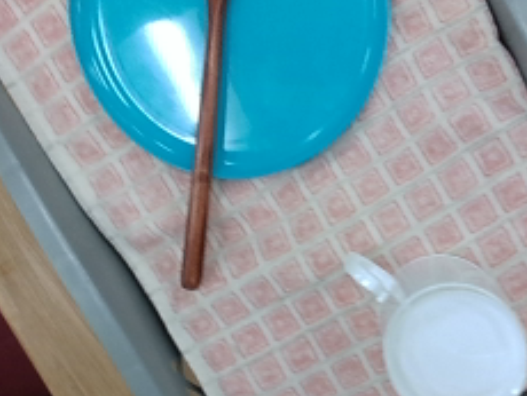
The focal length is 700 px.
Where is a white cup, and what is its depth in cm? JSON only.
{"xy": [452, 346], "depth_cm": 33.1}
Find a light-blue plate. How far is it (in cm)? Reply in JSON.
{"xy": [292, 53], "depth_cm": 38.7}
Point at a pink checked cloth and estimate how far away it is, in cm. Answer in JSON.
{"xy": [441, 179], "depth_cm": 39.2}
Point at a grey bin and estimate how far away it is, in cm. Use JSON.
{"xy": [118, 323], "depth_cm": 39.9}
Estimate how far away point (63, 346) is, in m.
0.529
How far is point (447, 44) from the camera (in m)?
0.384
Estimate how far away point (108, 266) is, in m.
0.419
